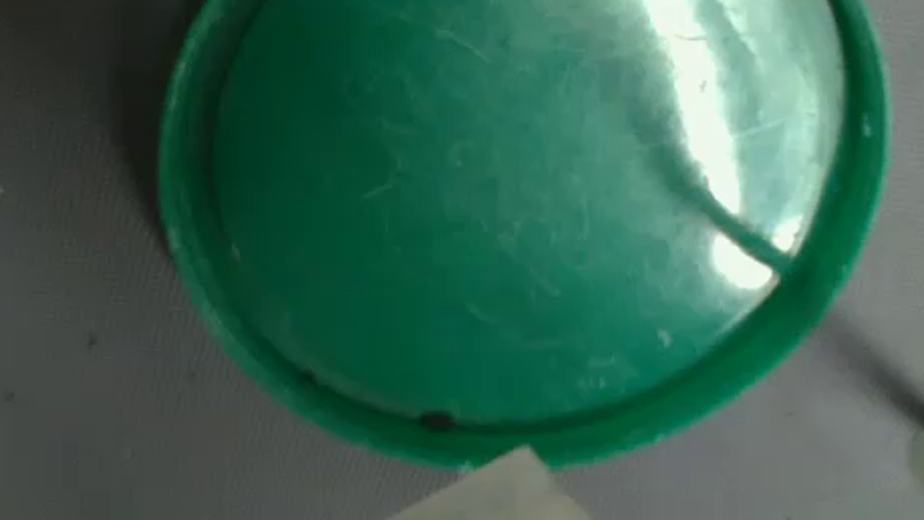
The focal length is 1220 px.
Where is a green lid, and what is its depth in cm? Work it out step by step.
Pixel: (524, 127)
Opposite edges: (162, 138), (888, 138)
Apparent span = 888 - 162 = 726 px
Physical span ≈ 9.1 cm
Distance = focal length × physical span / apparent span = 1220 × 9.1 / 726 = 15.3 cm
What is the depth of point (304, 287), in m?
0.161
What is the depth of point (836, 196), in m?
0.160
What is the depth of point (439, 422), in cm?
17.1
